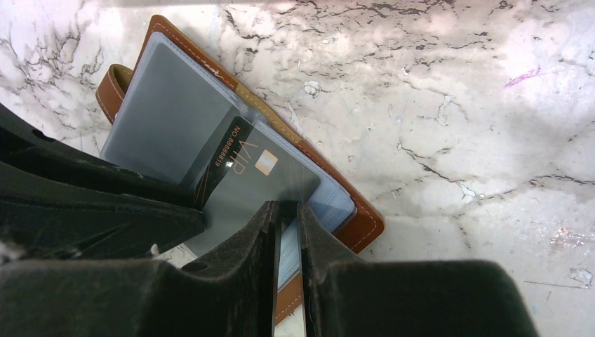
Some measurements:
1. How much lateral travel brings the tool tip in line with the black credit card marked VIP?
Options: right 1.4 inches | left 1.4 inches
left 1.4 inches
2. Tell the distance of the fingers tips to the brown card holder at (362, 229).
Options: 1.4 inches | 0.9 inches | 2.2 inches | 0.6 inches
1.4 inches
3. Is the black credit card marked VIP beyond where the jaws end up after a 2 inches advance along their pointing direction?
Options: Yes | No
No
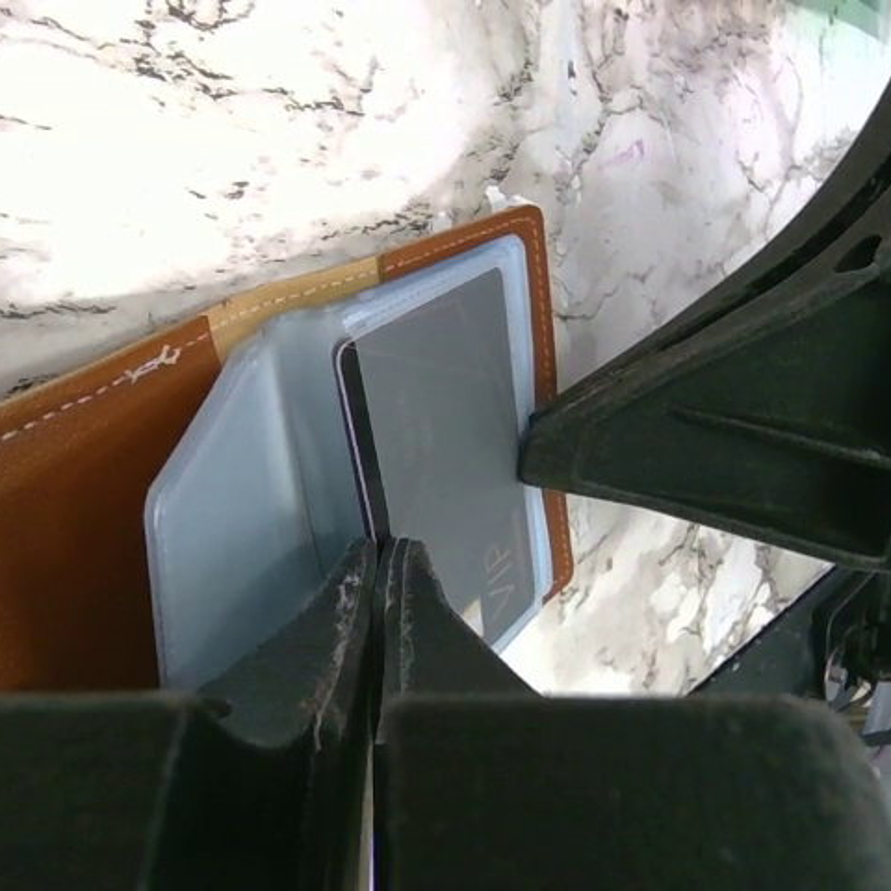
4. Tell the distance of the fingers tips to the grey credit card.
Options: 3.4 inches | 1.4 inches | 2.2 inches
1.4 inches
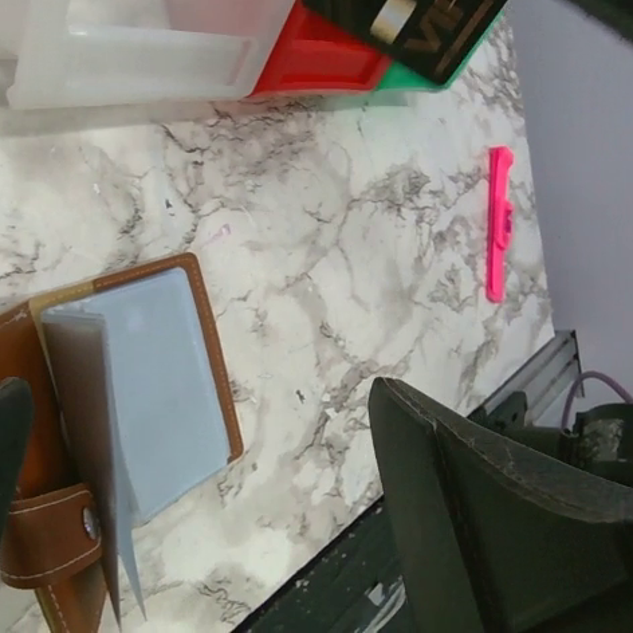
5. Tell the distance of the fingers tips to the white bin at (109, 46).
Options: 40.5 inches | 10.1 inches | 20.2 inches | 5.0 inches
5.0 inches
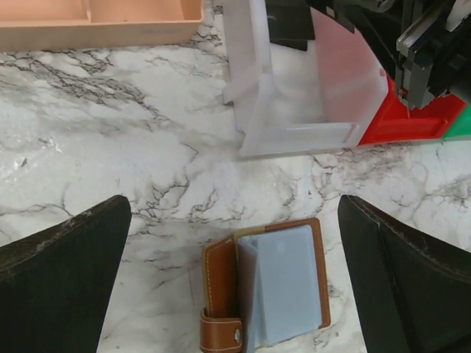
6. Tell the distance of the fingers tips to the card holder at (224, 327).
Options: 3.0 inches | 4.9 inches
4.9 inches
